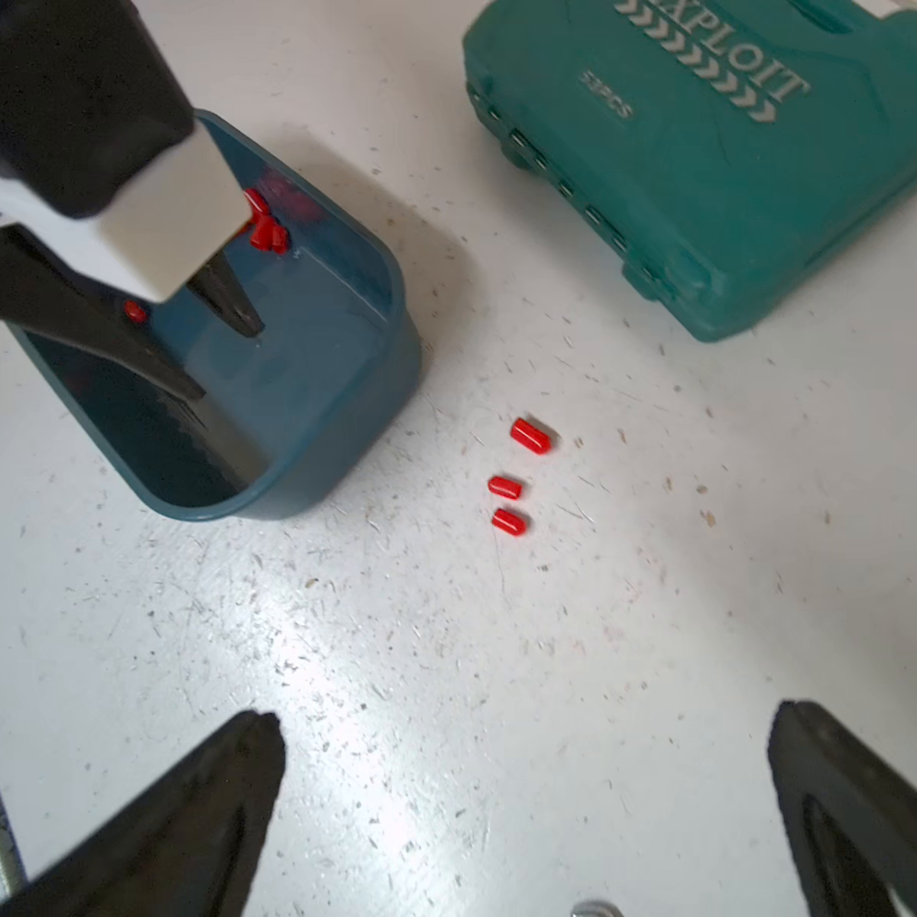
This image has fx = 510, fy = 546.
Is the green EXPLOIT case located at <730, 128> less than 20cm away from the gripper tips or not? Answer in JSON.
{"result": false}
